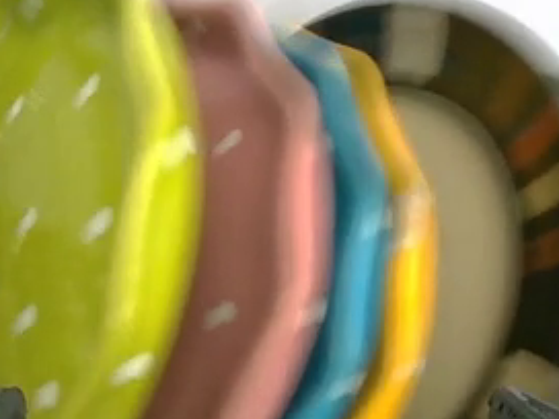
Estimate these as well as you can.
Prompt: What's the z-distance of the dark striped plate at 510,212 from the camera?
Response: 10.3 in

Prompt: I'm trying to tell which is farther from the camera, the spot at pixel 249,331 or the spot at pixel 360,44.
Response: the spot at pixel 360,44

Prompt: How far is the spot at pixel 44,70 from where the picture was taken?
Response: 9.7 in

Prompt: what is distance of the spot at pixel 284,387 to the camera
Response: 8.3 in

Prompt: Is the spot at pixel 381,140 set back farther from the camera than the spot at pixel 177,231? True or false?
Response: true

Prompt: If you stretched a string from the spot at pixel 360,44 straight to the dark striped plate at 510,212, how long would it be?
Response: 3.9 in

